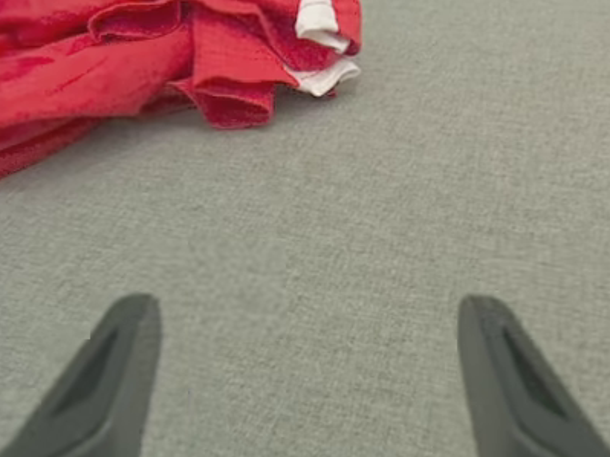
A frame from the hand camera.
**Question:** Tell me which of the point at 398,223 and the point at 168,123 sits nearer to the lens.
**Answer:** point at 398,223

**Question:** Tell me which of the point at 447,145 and the point at 493,254 sits nearer to the lens.
**Answer:** point at 493,254

**Question:** Tell me which of the point at 194,329 and the point at 537,152 sits nearer to the lens.
**Answer:** point at 194,329

**Question:** how far away is the point at 213,5 from the camera in this shot
Use millimeters. Roughly is fine.
**Answer:** 292

